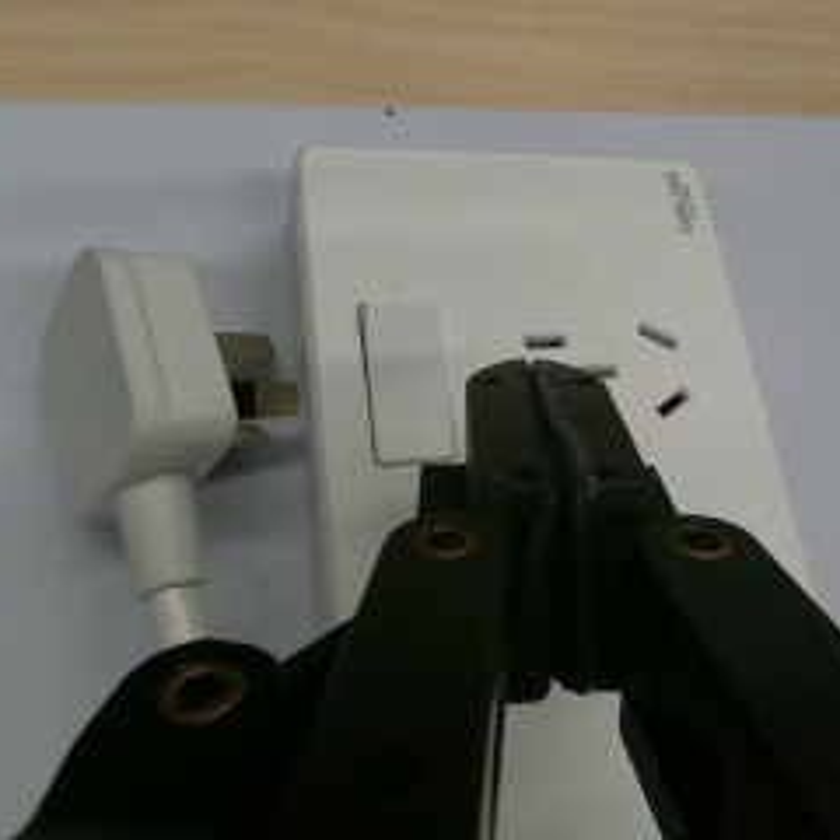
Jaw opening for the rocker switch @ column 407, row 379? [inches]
0.6 inches

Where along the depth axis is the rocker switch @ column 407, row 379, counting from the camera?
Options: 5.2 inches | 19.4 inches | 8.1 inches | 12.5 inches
5.2 inches

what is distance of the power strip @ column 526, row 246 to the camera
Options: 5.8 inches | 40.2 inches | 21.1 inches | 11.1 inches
5.8 inches

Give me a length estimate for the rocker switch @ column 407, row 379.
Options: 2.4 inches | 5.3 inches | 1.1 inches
1.1 inches

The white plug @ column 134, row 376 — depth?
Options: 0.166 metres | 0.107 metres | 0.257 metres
0.107 metres

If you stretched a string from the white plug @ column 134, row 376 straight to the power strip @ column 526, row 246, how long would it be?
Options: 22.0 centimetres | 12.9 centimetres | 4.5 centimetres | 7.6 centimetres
7.6 centimetres

